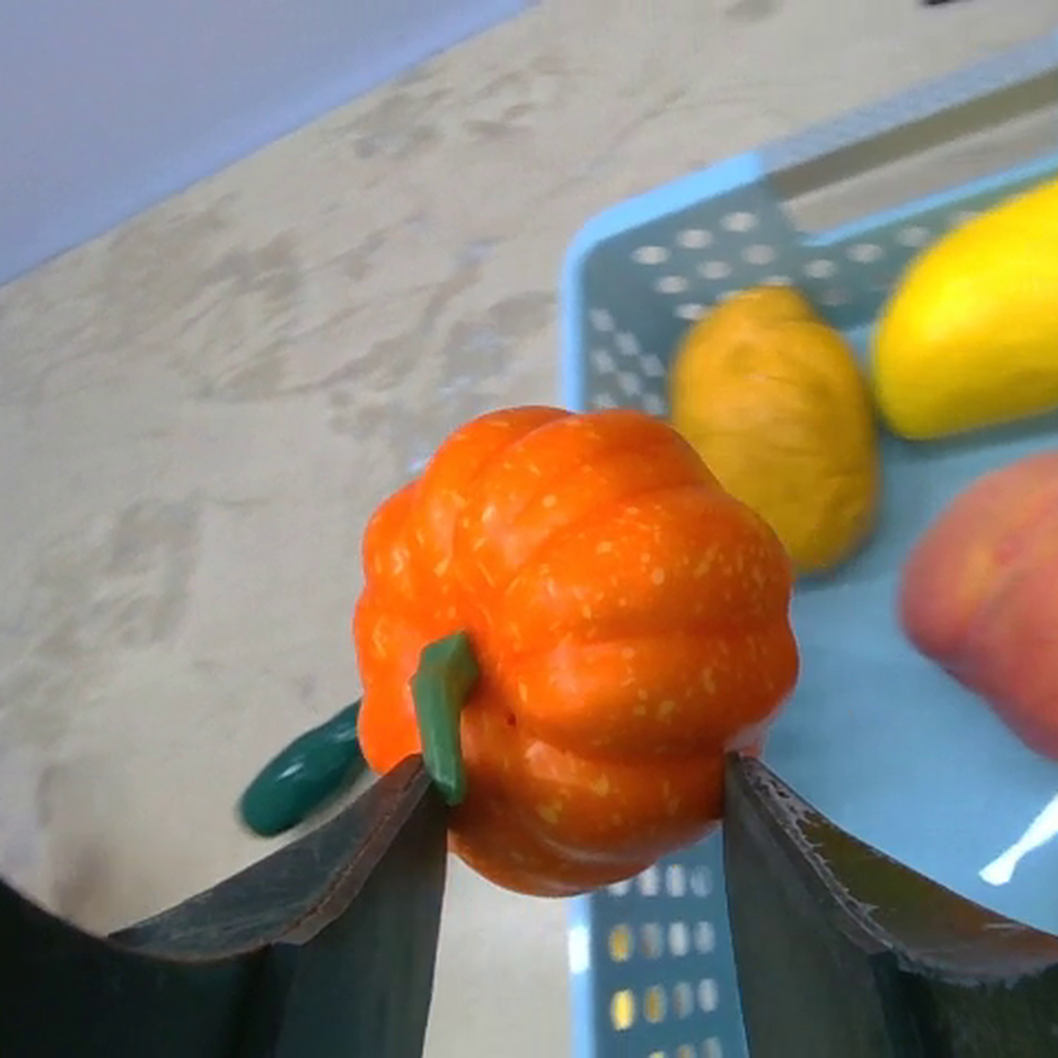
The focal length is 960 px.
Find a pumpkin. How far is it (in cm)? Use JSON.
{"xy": [567, 549], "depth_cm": 13.0}
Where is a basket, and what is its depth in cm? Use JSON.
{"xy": [814, 210], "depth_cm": 27.5}
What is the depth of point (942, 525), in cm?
23.1
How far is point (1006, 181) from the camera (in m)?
0.261
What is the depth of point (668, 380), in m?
0.319
